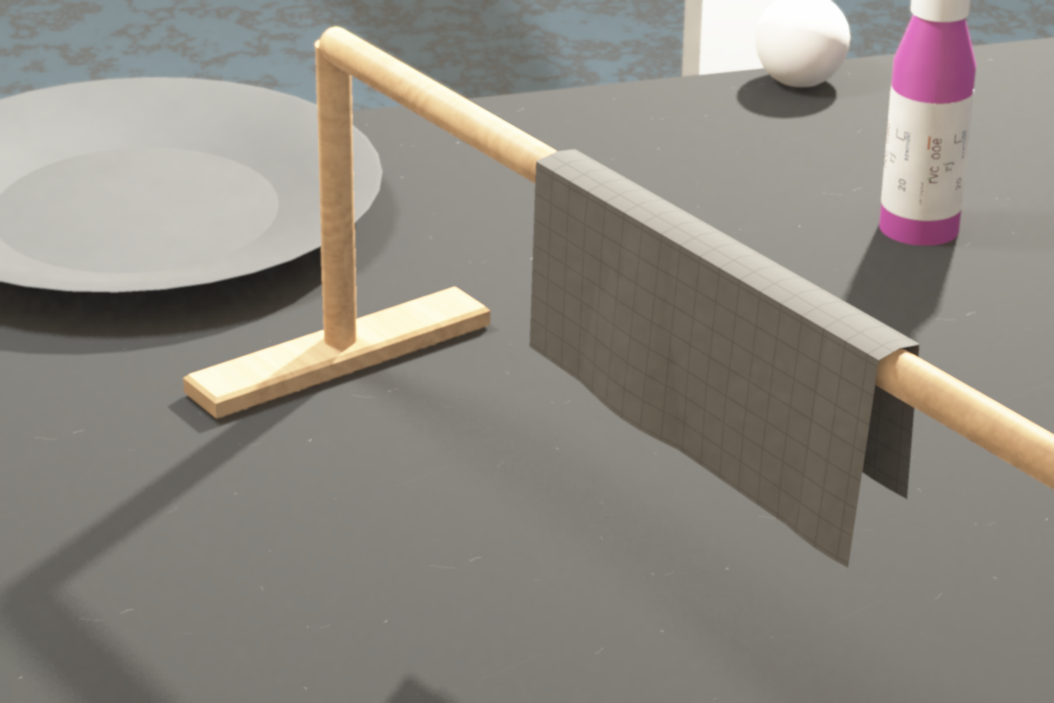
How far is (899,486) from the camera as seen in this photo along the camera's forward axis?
0.992 meters

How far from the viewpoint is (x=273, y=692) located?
106.2cm

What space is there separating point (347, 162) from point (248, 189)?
0.229 m

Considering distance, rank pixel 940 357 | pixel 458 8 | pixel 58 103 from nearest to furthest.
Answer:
pixel 940 357
pixel 58 103
pixel 458 8

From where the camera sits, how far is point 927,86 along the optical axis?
4.507ft

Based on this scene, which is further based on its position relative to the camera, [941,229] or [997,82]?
[997,82]

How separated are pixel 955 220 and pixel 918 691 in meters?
0.416

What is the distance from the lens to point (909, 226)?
4.642 ft

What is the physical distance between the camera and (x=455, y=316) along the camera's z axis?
4.319ft

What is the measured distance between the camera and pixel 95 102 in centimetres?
152.7

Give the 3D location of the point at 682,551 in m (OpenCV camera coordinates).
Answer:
(0.068, 0.088, 1.156)

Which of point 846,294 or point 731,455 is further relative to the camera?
point 846,294

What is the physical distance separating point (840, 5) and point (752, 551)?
2.921 meters

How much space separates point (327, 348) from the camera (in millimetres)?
1286

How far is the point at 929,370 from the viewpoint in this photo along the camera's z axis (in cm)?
94.1

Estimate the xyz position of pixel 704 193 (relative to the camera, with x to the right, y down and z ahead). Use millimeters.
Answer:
(99, -89, 1472)

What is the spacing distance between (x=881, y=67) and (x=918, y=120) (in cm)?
25.3
